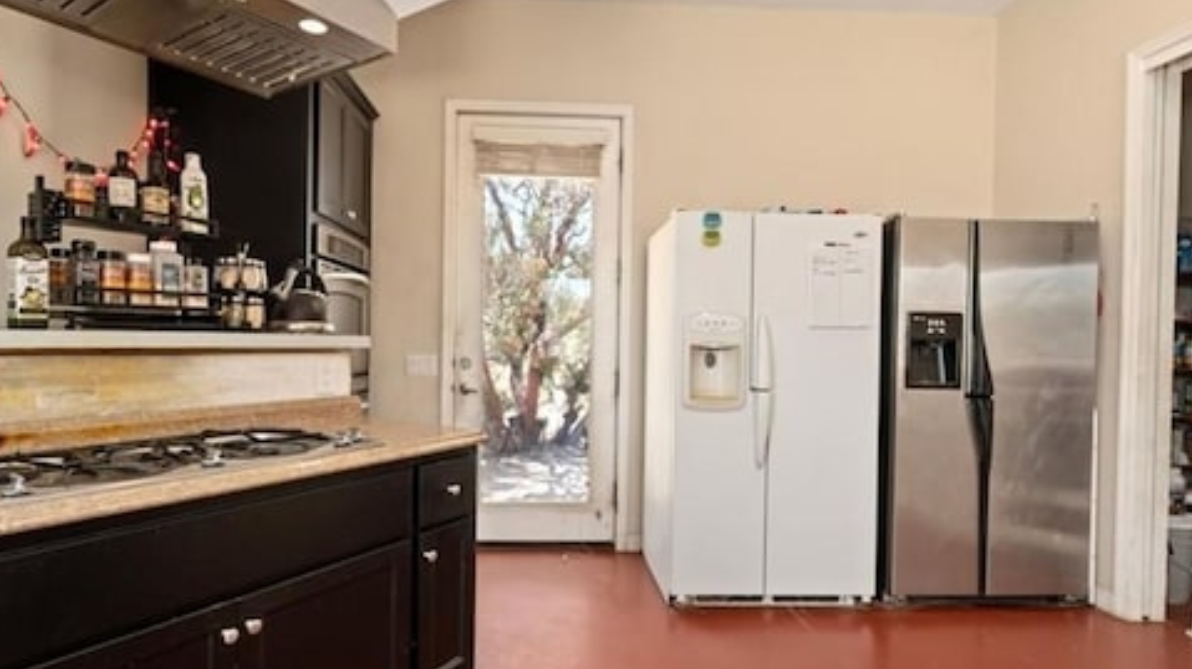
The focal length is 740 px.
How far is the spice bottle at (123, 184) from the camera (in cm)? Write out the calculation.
Edges: (123, 149), (123, 219)
Actual size: about 21.6 cm
Size in pixels = 219 - 149 = 70 px
Distance = focal length * actual size / size in pixels = 740 * 21.6 / 70 = 228.3 cm
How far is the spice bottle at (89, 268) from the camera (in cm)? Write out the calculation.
Edges: (86, 239), (89, 306)
Actual size: about 18.5 cm
Size in pixels = sqrt((89 - 86)^2 + (306 - 239)^2) = 67 px
Distance = focal length * actual size / size in pixels = 740 * 18.5 / 67 = 204.3 cm
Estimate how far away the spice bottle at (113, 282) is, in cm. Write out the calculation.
Edges: (114, 251), (113, 306)
Actual size: about 15.8 cm
Size in pixels = sqrt((114 - 113)^2 + (306 - 251)^2) = 55 px
Distance = focal length * actual size / size in pixels = 740 * 15.8 / 55 = 212.6 cm
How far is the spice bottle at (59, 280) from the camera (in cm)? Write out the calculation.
Edges: (59, 245), (59, 307)
Actual size: about 16.9 cm
Size in pixels = 307 - 245 = 62 px
Distance = focal length * actual size / size in pixels = 740 * 16.9 / 62 = 201.7 cm
